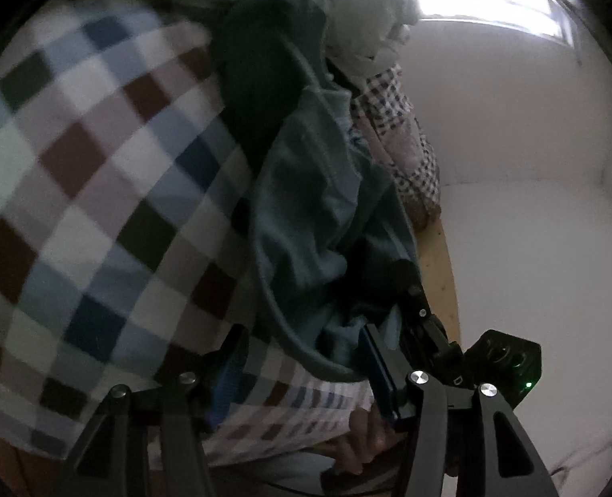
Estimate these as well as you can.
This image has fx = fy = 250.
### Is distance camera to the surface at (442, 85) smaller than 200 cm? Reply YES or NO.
YES

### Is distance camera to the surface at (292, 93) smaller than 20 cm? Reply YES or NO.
YES

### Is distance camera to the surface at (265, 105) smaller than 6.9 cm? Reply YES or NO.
NO

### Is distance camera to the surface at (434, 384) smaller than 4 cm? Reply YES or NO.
NO

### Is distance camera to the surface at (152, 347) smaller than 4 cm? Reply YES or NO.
NO

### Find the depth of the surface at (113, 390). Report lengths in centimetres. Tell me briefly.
Estimated at 5.7 cm.

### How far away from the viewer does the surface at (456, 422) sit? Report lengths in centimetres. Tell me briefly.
About 6.2 cm.

